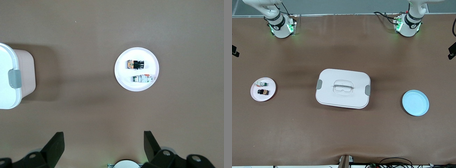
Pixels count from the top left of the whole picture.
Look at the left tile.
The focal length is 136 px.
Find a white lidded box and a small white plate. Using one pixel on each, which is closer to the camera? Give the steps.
White lidded box: pixel (14, 81), depth ~ 46.1 cm
Small white plate: pixel (153, 62), depth ~ 56.4 cm
Depths: 46.1 < 56.4
Closer: white lidded box
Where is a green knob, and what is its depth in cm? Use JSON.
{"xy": [143, 78], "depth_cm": 55.4}
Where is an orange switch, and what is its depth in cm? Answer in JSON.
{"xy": [135, 64], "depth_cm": 54.6}
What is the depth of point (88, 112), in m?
0.642
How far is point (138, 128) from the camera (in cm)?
64.2
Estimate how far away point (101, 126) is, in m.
0.653
